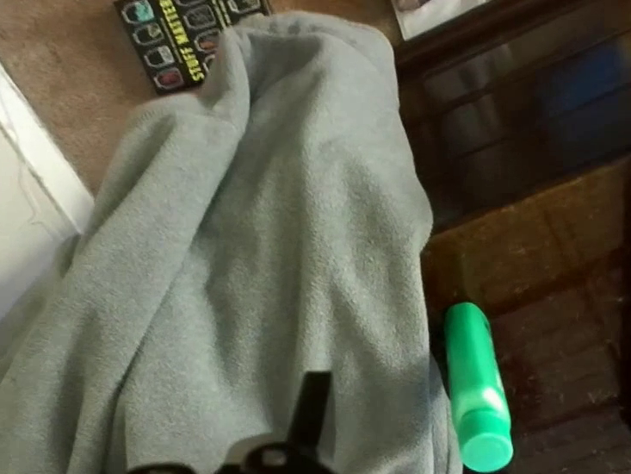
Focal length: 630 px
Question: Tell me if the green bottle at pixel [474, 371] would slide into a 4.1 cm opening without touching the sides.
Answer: Yes.

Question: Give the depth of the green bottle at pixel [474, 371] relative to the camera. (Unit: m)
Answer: 0.286 m.

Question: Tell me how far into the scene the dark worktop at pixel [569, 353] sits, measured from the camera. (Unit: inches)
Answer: 14.0 in.

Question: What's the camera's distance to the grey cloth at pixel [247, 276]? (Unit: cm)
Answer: 31.9 cm.

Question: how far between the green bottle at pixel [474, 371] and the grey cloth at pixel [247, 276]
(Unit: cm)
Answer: 12.3 cm.

